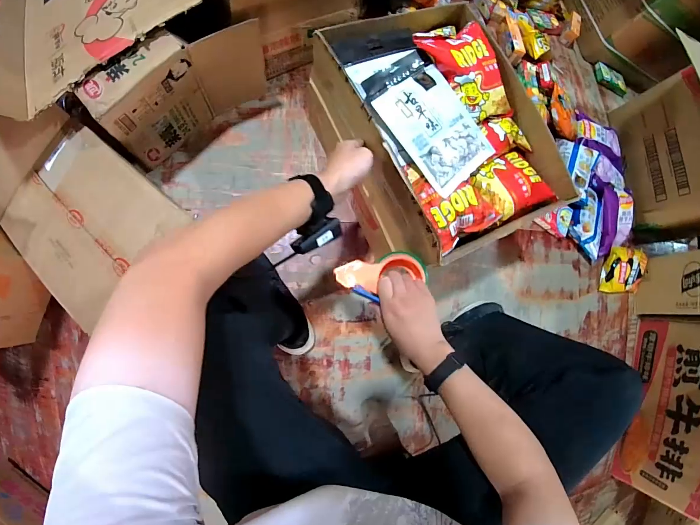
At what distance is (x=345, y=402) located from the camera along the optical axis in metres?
0.853

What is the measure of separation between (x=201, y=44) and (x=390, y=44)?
1.175ft

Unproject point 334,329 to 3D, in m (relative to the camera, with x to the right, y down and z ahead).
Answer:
(-0.035, 0.159, 0.863)

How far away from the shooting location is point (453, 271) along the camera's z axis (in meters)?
0.918

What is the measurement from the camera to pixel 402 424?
0.879m

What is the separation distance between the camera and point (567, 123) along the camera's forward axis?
87.0 cm

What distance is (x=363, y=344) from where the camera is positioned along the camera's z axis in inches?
34.27

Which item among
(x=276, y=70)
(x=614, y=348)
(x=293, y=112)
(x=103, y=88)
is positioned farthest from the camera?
(x=614, y=348)

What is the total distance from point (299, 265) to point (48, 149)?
0.675 meters

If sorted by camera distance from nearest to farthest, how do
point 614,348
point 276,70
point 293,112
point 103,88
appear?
point 103,88 < point 276,70 < point 293,112 < point 614,348

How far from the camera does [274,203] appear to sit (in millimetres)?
407

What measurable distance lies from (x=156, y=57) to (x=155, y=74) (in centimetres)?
3.5

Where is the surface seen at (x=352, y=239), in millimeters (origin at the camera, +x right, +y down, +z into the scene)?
(5, -55, 886)

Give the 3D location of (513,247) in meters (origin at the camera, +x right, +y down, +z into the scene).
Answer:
(0.455, -0.043, 0.943)

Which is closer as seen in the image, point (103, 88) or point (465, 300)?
point (103, 88)

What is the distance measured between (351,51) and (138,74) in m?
0.409

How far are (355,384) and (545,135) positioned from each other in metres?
0.701

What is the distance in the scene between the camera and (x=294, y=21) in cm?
67.5

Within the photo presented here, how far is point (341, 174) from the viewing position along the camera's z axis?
18.68 inches

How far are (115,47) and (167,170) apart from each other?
383mm

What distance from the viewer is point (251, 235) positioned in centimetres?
37.5

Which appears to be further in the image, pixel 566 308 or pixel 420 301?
pixel 566 308

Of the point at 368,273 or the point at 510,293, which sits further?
the point at 510,293
